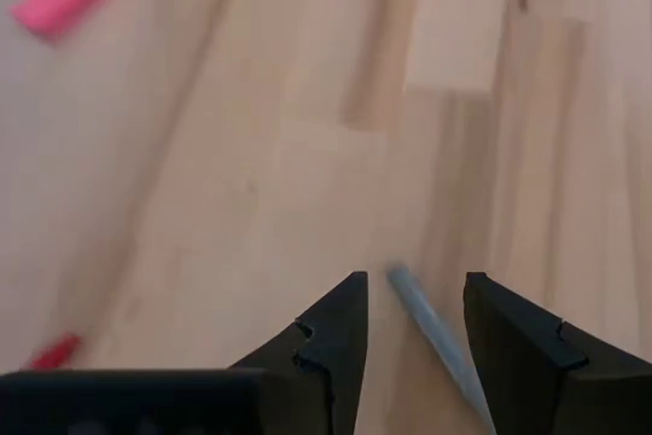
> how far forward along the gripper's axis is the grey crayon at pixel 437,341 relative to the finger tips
Around 2.1 centimeters forward.
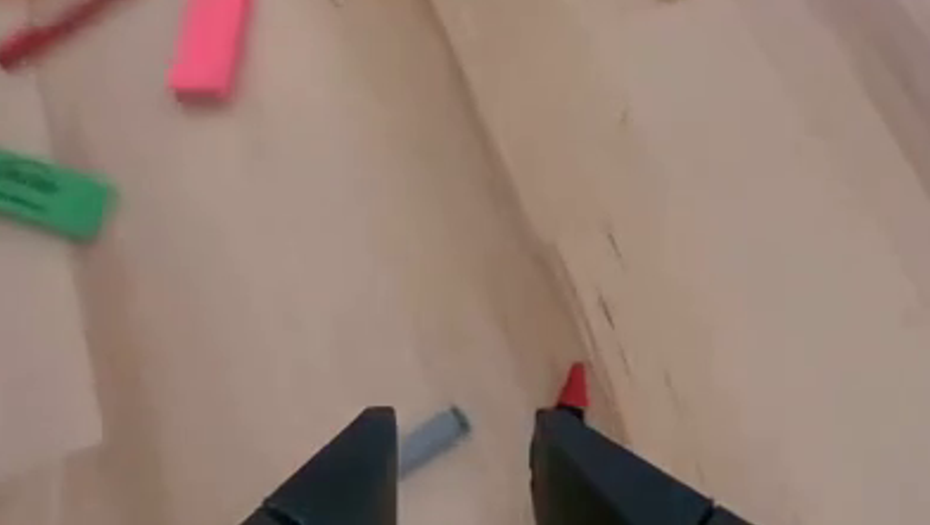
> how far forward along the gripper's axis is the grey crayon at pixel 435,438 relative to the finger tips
Around 9.0 centimeters forward.
